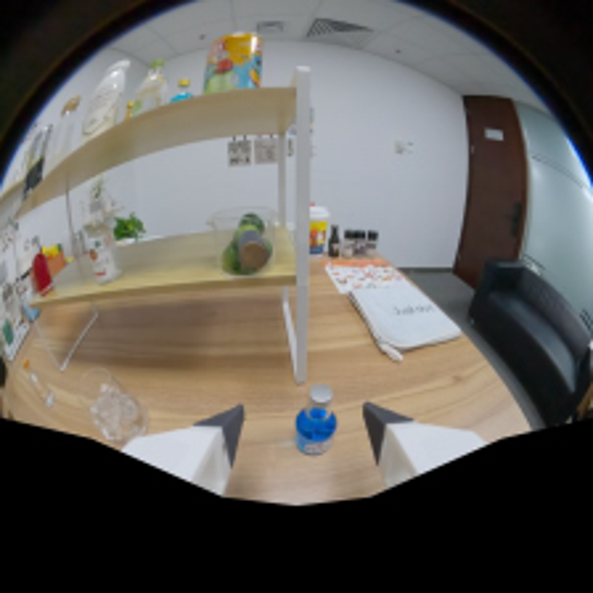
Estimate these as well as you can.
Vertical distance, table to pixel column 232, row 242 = 19.4 cm
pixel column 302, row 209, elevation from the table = 22.1 cm
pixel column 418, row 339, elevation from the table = 1.9 cm
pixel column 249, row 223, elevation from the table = 20.9 cm
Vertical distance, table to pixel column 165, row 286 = 15.8 cm
